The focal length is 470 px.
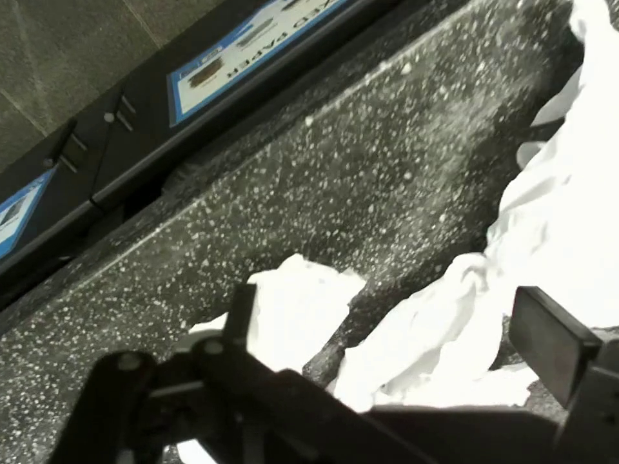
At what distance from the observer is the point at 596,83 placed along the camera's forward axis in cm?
21.9

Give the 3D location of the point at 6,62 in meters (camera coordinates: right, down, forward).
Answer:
(-0.593, -0.333, 0.913)

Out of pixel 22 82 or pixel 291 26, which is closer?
pixel 291 26

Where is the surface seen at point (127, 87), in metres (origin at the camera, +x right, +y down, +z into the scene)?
(-0.298, -0.236, 0.766)

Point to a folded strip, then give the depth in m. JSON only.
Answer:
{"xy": [430, 336], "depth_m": 0.288}

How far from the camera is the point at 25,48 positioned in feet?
2.984

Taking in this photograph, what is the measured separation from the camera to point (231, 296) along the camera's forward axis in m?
0.276

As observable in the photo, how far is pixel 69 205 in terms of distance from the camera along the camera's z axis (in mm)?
433

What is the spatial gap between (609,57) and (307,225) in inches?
6.46

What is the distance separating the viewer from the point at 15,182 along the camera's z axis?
0.725 metres

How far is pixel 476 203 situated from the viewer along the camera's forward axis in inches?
11.43

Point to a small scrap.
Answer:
[301,309]

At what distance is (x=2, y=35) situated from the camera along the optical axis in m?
0.892

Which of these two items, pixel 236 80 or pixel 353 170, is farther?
pixel 236 80

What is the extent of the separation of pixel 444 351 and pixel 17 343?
0.238 metres

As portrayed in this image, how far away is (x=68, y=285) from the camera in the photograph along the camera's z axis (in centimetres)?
24.9

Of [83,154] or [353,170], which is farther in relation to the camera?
[83,154]

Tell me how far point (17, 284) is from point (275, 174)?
32.1 cm

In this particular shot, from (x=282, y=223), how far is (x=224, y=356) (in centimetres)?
16.1
